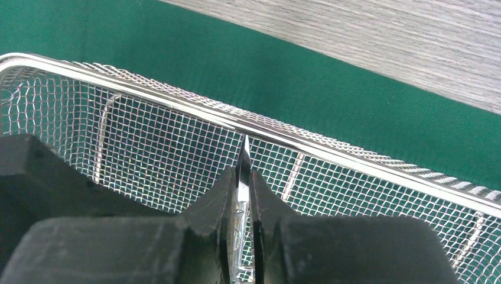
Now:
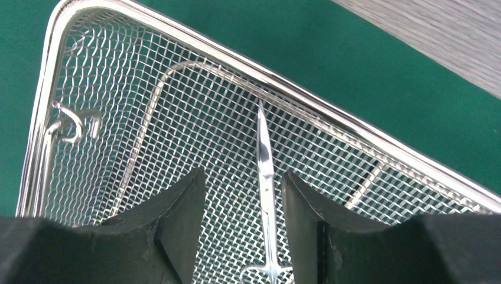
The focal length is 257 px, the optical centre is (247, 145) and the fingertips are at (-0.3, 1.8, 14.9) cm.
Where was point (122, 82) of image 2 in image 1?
[69, 118]
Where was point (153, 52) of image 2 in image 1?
[93, 89]
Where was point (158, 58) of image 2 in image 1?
[97, 93]
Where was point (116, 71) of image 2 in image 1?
[61, 110]
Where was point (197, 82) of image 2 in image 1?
[133, 107]
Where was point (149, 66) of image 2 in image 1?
[92, 101]
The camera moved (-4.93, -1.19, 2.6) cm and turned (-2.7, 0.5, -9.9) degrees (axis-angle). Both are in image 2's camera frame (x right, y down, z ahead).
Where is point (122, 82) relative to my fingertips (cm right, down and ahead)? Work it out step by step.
In image 1: (69, 118)
Lens distortion: small
With the camera's turn undone = (69, 118) rotated by (2.7, -0.5, 9.9) degrees = (73, 75)
Parallax in x = 73 − 122 = -49 px
Pixels from centre = 73 − 247 = -174 px
Depth = (focal length × move right − pixels from centre × move ahead) ÷ parallax = (257 × (-4.93) − (-174) × 2.6) ÷ (-49) = (-1267.01 − (-452.4)) ÷ (-49) = -814.61 ÷ (-49) = 16.6 cm
Right of the camera = (x − centre x) × depth ÷ focal length = (122 − 247) × 16.6 ÷ 257 = -8.1 cm
Down from the camera = (y − centre y) × depth ÷ focal length = (82 − 145) × 16.6 ÷ 257 = -4.1 cm
Offset = (right, down, depth) − fingertips = (-8.1, -4.1, 16.6) − (-0.3, 1.8, 14.9) = (-7.8, -5.9, 1.7) cm
Would the fingertips close on that exact spot? no
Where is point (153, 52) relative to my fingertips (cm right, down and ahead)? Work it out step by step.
In image 1: (93, 89)
Lens distortion: small
With the camera's turn undone = (93, 89) rotated by (2.7, -0.5, 9.9) degrees = (101, 49)
Parallax in x = 101 − 153 = -52 px
Pixels from centre = 101 − 247 = -146 px
Depth = (focal length × move right − pixels from centre × move ahead) ÷ parallax = (257 × (-4.93) − (-146) × 2.6) ÷ (-52) = (-1267.01 − (-379.6)) ÷ (-52) = -887.41 ÷ (-52) = 17.1 cm
Right of the camera = (x − centre x) × depth ÷ focal length = (153 − 247) × 17.1 ÷ 257 = -6.3 cm
Down from the camera = (y − centre y) × depth ÷ focal length = (52 − 145) × 17.1 ÷ 257 = -6.2 cm
Offset = (right, down, depth) − fingertips = (-6.3, -6.2, 17.1) − (-0.3, 1.8, 14.9) = (-6.0, -8.0, 2.2) cm
Would the fingertips close on that exact spot? no
